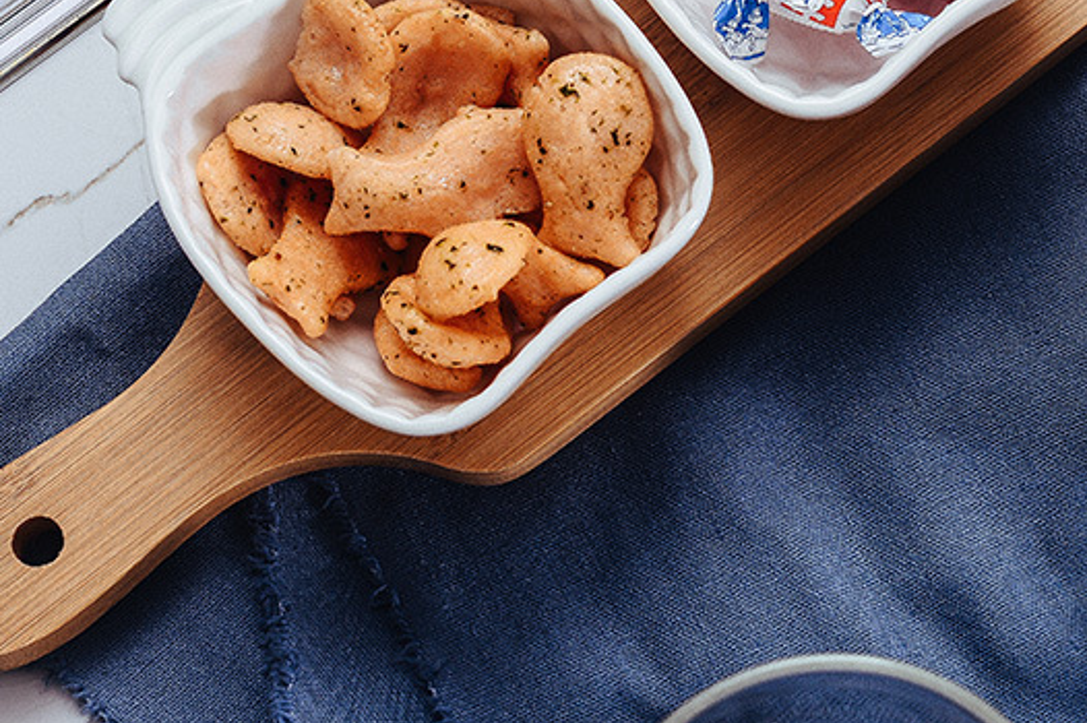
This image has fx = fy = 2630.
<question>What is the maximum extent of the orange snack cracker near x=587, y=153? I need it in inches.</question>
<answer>1.6 inches</answer>
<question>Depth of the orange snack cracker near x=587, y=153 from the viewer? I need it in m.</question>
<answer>0.516 metres</answer>
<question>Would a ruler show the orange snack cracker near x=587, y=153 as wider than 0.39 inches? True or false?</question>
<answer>true</answer>
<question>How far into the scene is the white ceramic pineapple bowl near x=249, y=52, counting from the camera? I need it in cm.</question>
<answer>53.7 centimetres</answer>
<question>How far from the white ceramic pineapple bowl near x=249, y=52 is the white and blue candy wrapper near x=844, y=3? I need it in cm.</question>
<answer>12.2 centimetres</answer>
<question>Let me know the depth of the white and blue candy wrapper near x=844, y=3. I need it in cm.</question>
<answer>54.1 centimetres</answer>
